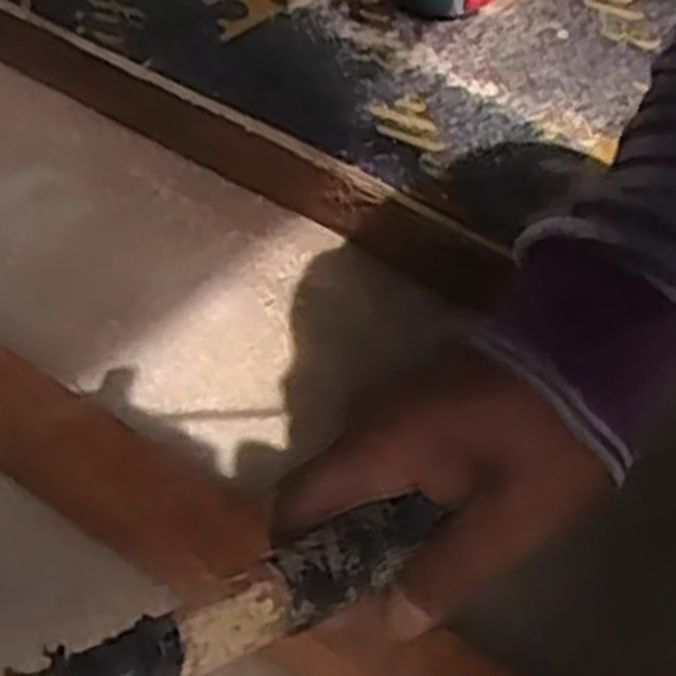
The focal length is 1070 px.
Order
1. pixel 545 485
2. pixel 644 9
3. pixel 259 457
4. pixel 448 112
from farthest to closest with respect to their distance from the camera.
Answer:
pixel 644 9 > pixel 448 112 > pixel 259 457 > pixel 545 485

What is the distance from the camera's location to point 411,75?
2.300ft

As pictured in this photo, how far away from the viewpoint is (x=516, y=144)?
667 mm

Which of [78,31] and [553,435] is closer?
[553,435]

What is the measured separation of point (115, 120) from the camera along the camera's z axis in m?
0.717

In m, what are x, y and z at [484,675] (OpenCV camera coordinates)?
(0.061, 0.141, 0.451)

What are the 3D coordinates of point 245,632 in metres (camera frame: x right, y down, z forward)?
(-0.025, 0.081, 0.290)

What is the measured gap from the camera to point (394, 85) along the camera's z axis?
691 mm

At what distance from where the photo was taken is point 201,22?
0.707m

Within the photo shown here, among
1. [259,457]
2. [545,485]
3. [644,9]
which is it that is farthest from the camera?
[644,9]

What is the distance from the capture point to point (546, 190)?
633 mm

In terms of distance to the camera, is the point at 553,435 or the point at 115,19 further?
the point at 115,19

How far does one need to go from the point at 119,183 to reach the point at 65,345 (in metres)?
0.137

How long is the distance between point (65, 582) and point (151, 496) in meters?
0.069

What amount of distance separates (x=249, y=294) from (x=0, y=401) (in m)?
0.177

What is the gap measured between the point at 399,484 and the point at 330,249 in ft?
1.188

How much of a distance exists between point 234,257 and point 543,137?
0.671 ft

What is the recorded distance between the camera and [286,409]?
0.588 meters

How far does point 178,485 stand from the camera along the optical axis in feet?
1.615

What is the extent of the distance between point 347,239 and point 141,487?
0.794 ft

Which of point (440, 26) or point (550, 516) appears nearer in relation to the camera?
point (550, 516)

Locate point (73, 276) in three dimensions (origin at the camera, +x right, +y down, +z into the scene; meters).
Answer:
(-0.158, -0.037, 0.631)

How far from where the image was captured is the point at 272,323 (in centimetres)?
62.8
